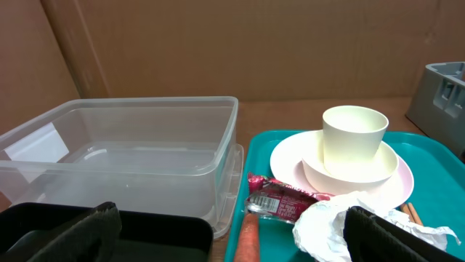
<question>Suppose the white cup is to be moved into the carrot's column of the photo. Is the needed shift toward the right?</question>
<answer>no</answer>
<question>If columns are counted from the image's right edge, is the red snack wrapper's column number minus the white cup's negative or positive?</question>
<answer>positive</answer>
<question>Which way should the teal tray at (438, 168) slide to get farther from the centre of the photo, left or right?</question>
<answer>right</answer>
<question>When laying out callouts, which side of the red snack wrapper, left or right, is nearer the gripper?</question>
<answer>left</answer>
